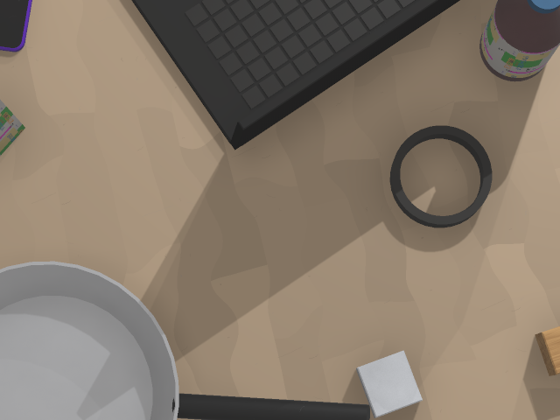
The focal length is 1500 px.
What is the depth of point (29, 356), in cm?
136.1
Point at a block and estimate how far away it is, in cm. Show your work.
Pixel: (388, 384)
Opposite edges: (379, 359), (398, 409)
Apparent size = sqrt((398 - 379)^2 + (409 - 359)^2) = 53 px
Actual size ≈ 4.6 cm
Distance = focal length * actual size / apparent size = 1500 * 4.6 / 53 = 130.2 cm
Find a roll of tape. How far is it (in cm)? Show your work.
Pixel: (462, 141)
Opposite edges: (404, 212), (476, 140)
Apparent size = sqrt((476 - 404)^2 + (212 - 140)^2) = 102 px
Actual size ≈ 9.4 cm
Distance = focal length * actual size / apparent size = 1500 * 9.4 / 102 = 138.2 cm
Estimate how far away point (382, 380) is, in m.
1.33
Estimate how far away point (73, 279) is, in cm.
134.5
